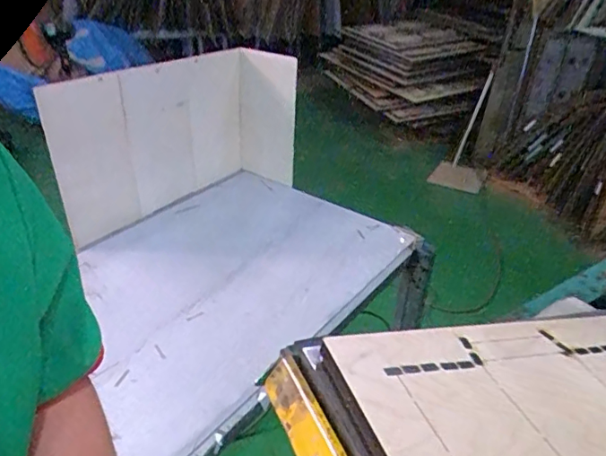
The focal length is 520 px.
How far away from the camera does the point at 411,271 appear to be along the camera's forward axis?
4.766 feet

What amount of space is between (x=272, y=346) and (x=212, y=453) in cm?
23.9

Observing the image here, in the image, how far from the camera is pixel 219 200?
1.534 metres

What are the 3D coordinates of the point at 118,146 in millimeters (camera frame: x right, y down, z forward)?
(-469, -206, 1320)

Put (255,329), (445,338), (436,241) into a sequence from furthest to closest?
1. (436,241)
2. (255,329)
3. (445,338)

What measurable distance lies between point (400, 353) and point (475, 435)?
114mm

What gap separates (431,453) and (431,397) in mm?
73

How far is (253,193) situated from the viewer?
1.605 meters

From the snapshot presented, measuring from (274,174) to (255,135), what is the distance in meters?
0.138

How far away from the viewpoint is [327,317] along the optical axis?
1117 millimetres

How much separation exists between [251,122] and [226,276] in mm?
521

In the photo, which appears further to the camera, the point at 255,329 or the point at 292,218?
the point at 292,218

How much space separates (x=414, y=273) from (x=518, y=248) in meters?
0.302

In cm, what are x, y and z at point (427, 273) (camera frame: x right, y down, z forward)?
(33.9, 12.4, 141.9)

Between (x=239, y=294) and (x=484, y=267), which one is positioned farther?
(x=484, y=267)

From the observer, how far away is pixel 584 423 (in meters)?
0.529

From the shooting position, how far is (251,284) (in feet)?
3.981

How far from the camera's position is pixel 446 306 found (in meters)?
1.442

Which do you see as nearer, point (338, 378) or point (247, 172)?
point (338, 378)

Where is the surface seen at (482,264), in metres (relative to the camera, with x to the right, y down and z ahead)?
(0.453, 0.091, 1.308)

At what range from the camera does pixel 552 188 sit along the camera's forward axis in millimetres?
1116

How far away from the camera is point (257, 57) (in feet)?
4.586

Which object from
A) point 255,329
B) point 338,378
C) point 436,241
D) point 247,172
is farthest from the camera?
point 247,172
